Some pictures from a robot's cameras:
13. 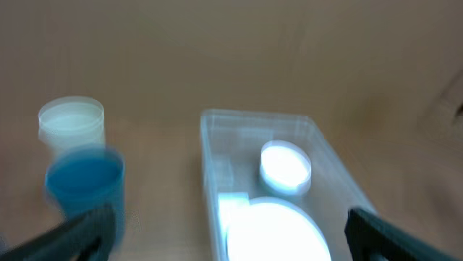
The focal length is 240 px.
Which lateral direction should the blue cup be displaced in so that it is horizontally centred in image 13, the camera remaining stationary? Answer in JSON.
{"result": "right"}
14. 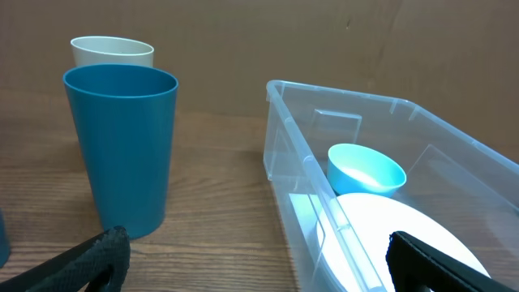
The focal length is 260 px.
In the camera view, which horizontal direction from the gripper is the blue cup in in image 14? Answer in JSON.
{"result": "right"}
